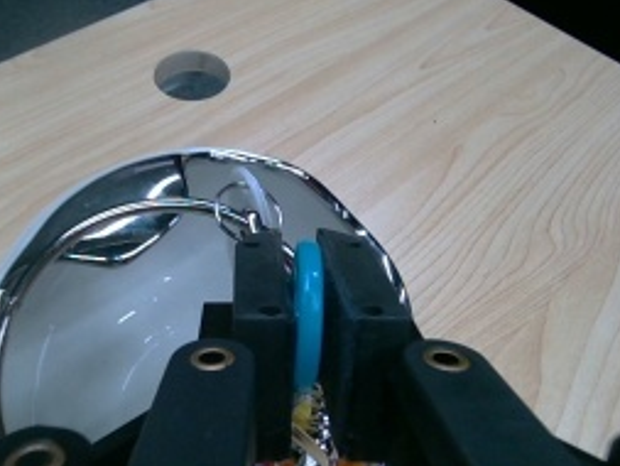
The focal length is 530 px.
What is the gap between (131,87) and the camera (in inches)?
12.95

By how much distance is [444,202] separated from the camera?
31.1 cm

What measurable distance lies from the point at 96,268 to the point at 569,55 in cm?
39.3

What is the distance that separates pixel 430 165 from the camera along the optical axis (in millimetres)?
327

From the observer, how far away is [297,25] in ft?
1.271

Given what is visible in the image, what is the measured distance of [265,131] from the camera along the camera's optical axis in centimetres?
32.3

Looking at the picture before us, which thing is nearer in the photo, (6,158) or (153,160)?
(153,160)

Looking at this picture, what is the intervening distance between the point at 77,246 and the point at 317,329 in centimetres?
7.2

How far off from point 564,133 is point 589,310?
128mm

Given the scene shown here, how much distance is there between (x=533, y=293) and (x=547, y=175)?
0.286 ft

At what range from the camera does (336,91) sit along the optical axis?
352 mm

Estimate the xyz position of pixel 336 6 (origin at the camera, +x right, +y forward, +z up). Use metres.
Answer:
(0.019, 0.406, 0.169)

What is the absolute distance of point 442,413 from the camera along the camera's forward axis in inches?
2.46

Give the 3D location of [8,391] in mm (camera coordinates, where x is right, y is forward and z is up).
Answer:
(-74, 122, -39)

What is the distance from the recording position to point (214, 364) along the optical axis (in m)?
0.071

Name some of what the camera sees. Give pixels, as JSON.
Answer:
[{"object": "shiny metal bowl", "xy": [94, 320]}, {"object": "wire key ring", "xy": [246, 207]}]

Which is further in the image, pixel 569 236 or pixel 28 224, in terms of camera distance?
pixel 569 236

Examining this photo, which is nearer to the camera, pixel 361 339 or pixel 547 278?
pixel 361 339
